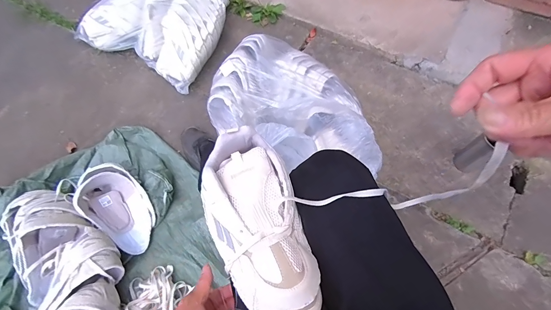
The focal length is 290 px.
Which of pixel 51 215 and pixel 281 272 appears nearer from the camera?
pixel 281 272

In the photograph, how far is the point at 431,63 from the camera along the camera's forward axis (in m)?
1.045

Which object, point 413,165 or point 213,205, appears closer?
point 213,205

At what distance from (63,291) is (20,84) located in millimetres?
864

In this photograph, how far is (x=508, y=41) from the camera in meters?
1.091

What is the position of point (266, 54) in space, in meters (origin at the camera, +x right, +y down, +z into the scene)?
(-0.029, -0.319, 0.925)

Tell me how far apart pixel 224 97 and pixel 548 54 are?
28.24 inches

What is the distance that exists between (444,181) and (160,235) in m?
0.825

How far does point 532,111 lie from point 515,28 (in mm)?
1249

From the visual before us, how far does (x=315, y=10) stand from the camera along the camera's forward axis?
3.799 ft

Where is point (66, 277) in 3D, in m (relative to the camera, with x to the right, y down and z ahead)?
(-0.445, 0.261, 0.620)

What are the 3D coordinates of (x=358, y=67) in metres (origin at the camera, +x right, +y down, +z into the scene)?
(0.305, -0.322, 1.072)

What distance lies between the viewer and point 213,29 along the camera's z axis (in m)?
1.001

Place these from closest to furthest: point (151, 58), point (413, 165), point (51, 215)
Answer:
1. point (51, 215)
2. point (413, 165)
3. point (151, 58)

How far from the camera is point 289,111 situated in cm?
79.3

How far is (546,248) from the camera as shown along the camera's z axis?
33.42 inches

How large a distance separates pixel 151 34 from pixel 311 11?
60.6cm

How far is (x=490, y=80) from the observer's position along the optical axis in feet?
0.738

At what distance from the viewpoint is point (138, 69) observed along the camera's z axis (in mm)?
1101

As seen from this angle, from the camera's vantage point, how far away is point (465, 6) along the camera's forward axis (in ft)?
3.778

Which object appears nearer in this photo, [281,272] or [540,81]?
[540,81]

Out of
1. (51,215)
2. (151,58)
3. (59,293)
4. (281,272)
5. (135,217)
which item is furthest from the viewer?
(151,58)
